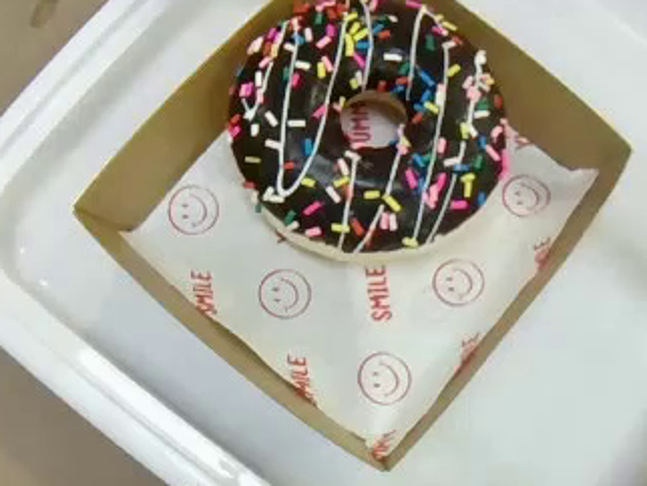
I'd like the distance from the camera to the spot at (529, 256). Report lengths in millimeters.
Approx. 256 millimeters.
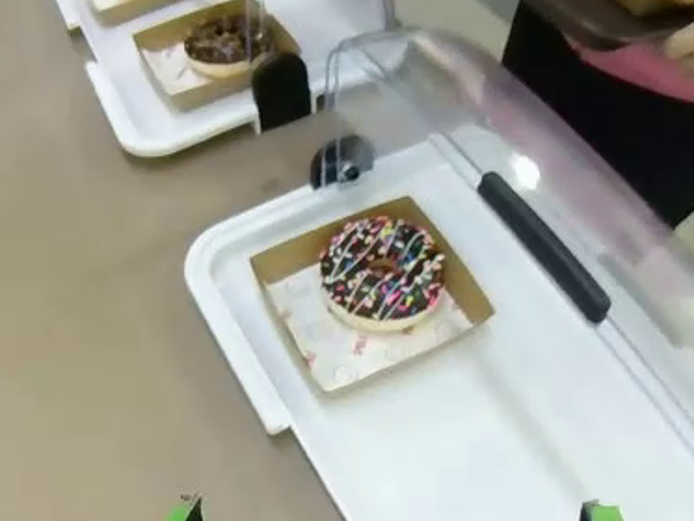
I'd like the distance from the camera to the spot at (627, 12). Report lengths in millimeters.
Approx. 479 millimeters.
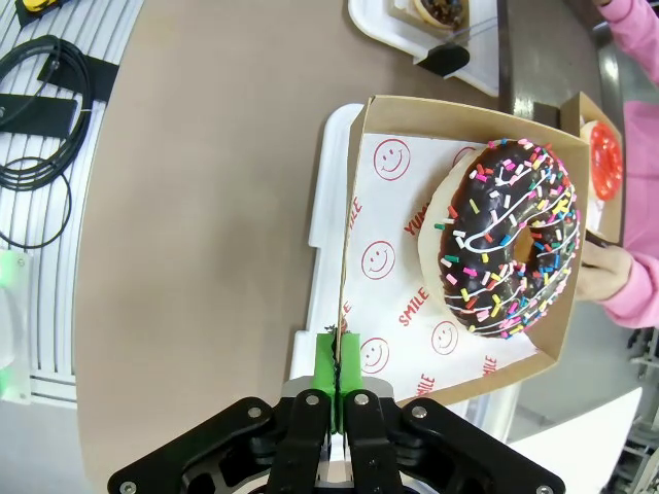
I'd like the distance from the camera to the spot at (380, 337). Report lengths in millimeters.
Approx. 172 millimeters.
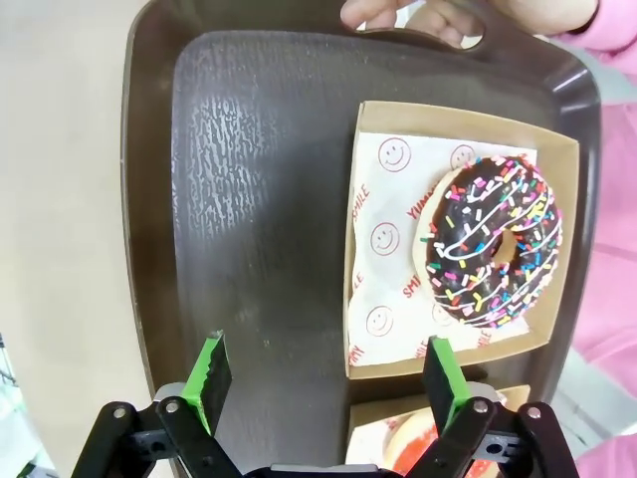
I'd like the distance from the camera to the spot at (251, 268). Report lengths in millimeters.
Approx. 194 millimeters.
